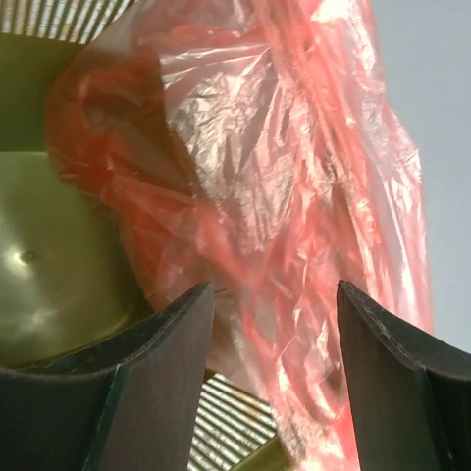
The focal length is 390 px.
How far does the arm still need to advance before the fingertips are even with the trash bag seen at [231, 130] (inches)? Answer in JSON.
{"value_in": 2.3}
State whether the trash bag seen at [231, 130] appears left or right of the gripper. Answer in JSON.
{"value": "left"}
